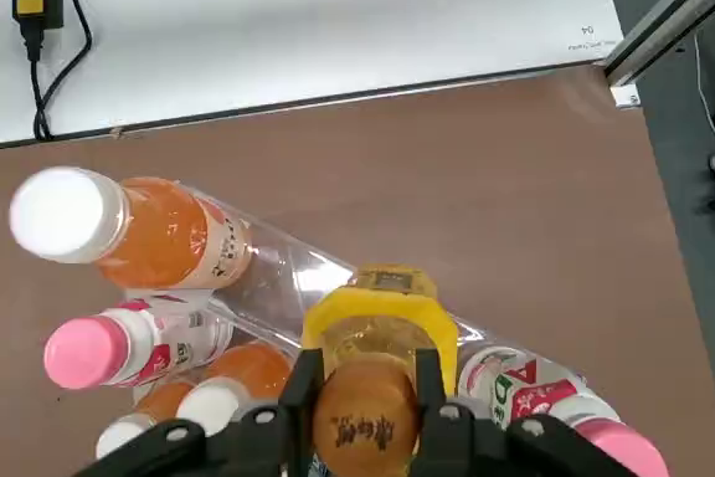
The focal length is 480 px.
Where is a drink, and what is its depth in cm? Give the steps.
Pixel: (150, 235)
Edges: (123, 287), (137, 177)
Apparent span = sqrt((137 - 123)^2 + (287 - 177)^2) = 111 px
Physical span ≈ 6.1 cm
Distance = focal length * physical span / apparent span = 480 * 6.1 / 111 = 26.4 cm
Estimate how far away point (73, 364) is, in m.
0.27
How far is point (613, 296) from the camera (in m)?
0.59
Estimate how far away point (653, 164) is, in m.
0.62
